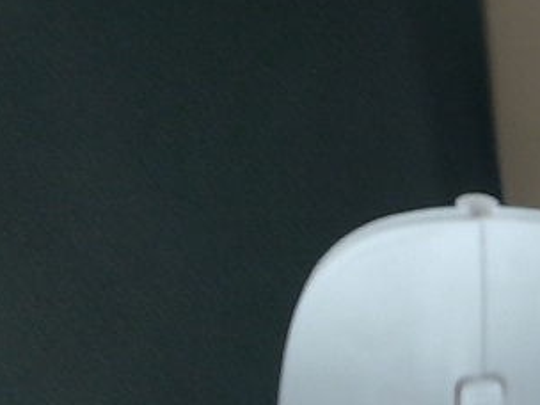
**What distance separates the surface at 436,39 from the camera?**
19.7 centimetres.

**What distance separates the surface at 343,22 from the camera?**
19.8 centimetres.

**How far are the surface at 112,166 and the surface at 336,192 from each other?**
5.6 centimetres.

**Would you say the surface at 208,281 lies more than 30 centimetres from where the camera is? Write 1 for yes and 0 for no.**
0

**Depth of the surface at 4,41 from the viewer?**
21.0 centimetres.

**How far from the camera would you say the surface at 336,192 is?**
20.9 centimetres.

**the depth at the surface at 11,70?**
21.2 centimetres.

